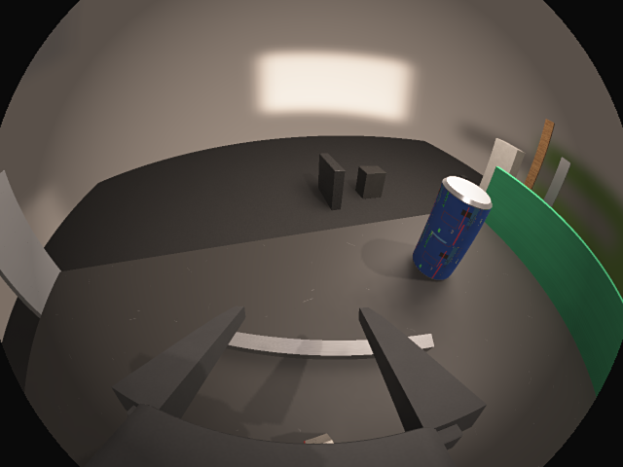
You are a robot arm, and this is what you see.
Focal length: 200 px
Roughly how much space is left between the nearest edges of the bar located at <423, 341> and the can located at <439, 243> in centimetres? 9
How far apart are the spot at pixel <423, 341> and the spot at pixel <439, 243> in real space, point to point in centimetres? 11
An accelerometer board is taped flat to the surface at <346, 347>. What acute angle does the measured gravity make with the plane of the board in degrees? 90
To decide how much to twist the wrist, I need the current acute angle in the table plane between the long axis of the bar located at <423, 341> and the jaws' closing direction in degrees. 2
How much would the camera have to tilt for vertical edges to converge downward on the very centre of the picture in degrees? 49
